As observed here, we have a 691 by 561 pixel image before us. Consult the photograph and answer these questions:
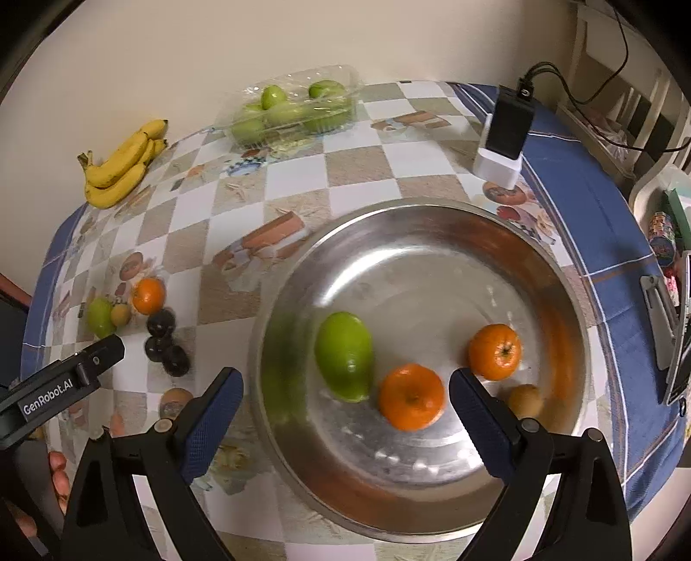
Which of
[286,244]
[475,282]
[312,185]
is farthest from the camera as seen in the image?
[312,185]

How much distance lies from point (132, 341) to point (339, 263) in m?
0.234

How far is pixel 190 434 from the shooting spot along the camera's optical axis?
0.205 feet

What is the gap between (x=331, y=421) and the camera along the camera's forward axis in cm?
16.4

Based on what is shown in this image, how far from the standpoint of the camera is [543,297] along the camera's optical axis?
15.8 centimetres

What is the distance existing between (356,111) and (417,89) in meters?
0.121

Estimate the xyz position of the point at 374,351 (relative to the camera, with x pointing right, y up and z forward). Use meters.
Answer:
(0.021, -0.038, 0.179)

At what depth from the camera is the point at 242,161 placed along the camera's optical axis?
0.941ft

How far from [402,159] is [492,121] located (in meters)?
0.107

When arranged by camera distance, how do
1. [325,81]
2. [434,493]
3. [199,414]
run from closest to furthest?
1. [199,414]
2. [434,493]
3. [325,81]

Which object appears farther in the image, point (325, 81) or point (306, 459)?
point (325, 81)

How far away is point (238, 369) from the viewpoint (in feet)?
0.620

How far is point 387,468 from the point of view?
0.484ft

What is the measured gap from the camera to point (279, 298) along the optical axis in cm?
17.3

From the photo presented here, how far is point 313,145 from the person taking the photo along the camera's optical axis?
0.910ft

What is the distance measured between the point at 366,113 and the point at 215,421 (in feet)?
1.222

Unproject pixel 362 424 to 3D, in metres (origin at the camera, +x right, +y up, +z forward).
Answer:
(0.012, -0.085, 0.161)

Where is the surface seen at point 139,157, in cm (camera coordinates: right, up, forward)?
(-36.1, 24.6, 31.4)

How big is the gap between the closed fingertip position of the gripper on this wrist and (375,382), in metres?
0.051

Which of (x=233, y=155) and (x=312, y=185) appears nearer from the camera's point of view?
(x=312, y=185)

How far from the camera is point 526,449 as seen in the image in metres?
0.053

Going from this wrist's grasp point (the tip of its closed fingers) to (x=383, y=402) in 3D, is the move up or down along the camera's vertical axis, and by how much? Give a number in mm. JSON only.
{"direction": "down", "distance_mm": 24}

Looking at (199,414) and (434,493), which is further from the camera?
(434,493)

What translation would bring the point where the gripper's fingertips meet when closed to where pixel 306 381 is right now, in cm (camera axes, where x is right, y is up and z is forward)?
(-2.7, -2.1, 4.5)

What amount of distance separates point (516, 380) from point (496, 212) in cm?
15.0

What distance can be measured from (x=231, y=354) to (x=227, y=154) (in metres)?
0.276

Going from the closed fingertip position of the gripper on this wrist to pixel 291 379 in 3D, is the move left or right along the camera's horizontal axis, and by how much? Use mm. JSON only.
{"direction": "left", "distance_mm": 36}
